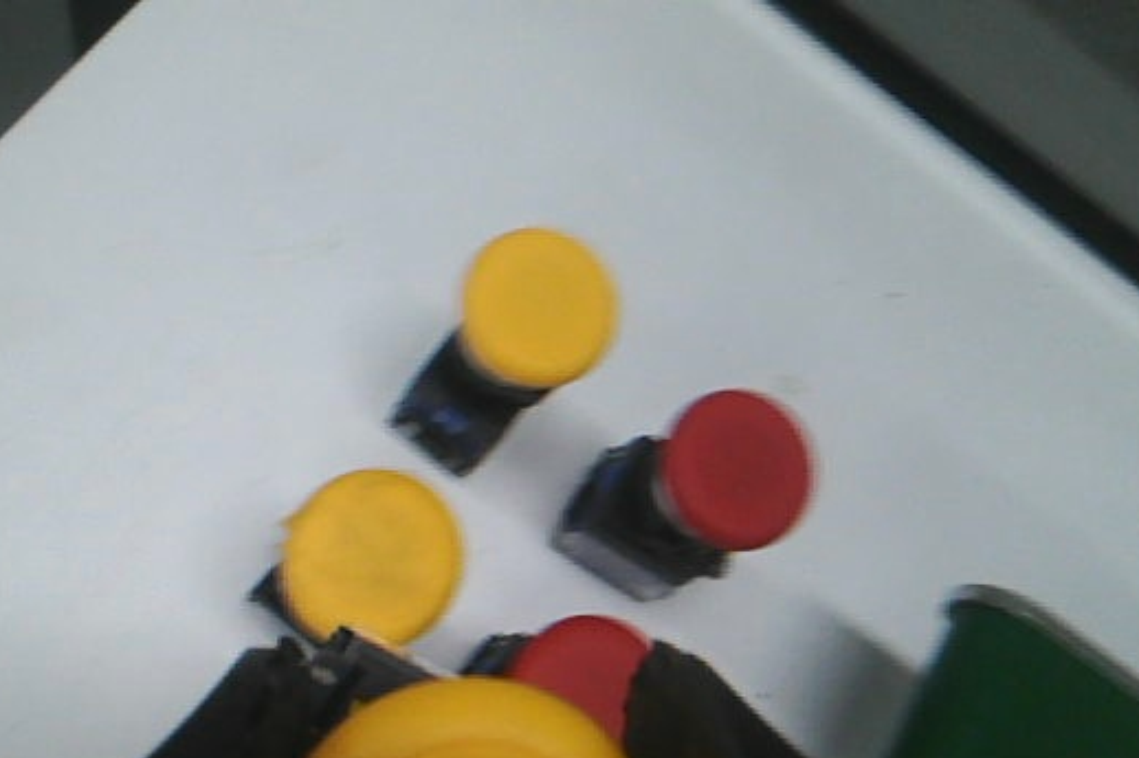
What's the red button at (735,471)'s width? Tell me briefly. To grasp the red button at (735,471), the gripper must open about 1.4 inches.
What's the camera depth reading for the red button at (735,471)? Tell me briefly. In camera coordinates, the red button at (735,471) has a depth of 9.7 inches.
